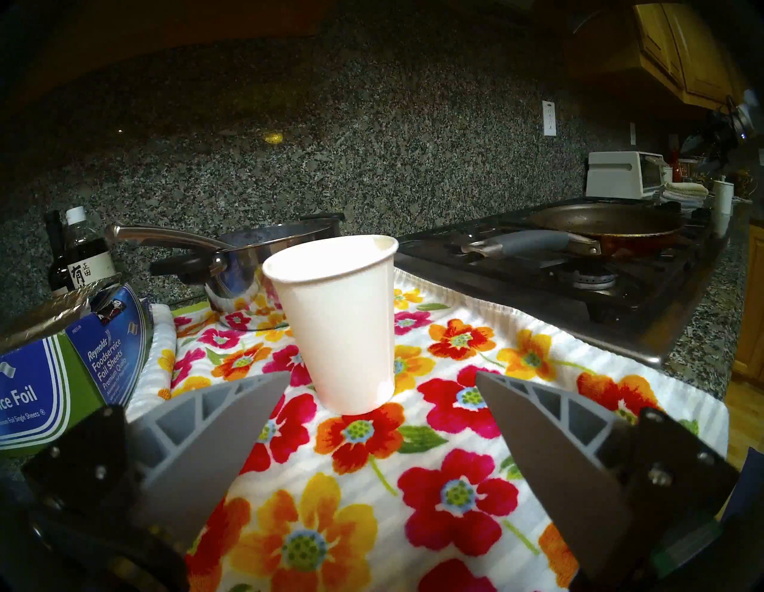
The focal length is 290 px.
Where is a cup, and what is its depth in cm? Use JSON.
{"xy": [332, 284], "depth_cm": 14.7}
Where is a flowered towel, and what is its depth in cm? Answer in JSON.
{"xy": [401, 496], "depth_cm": 13.0}
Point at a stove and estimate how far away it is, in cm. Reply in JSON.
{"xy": [630, 307], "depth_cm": 22.2}
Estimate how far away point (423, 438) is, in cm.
16.5
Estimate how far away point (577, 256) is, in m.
0.34
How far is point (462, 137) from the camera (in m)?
0.71
